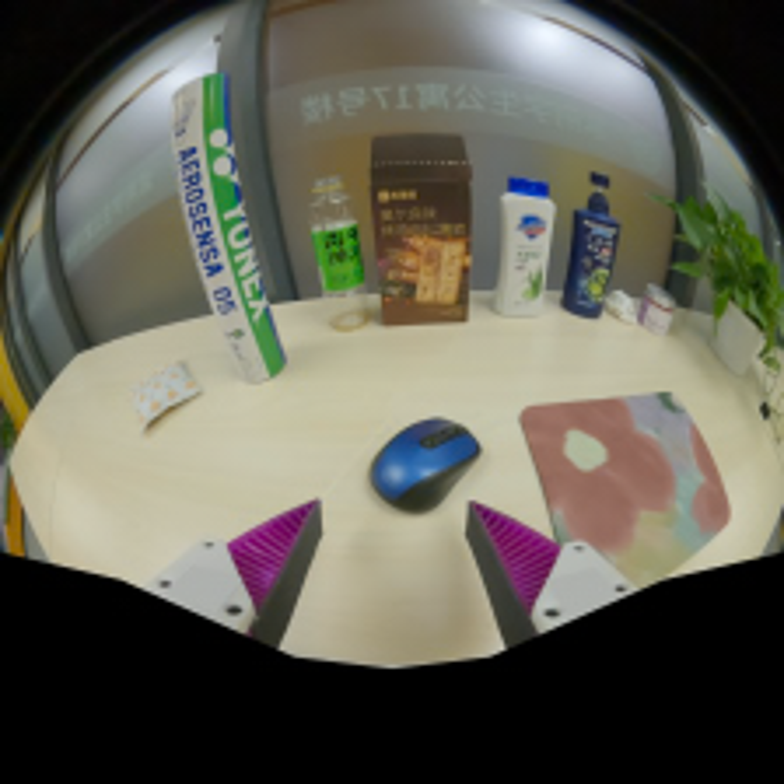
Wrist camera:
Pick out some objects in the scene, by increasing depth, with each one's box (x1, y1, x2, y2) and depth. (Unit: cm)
1. blue computer mouse: [371, 420, 480, 511]; 21.3 cm
2. shuttlecock tube: [172, 74, 287, 385]; 27.4 cm
3. brown box: [371, 133, 472, 326]; 29.9 cm
4. white bottle: [494, 178, 556, 315]; 30.5 cm
5. dark blue pump bottle: [564, 172, 620, 318]; 31.8 cm
6. clear plastic bottle: [312, 175, 371, 332]; 32.3 cm

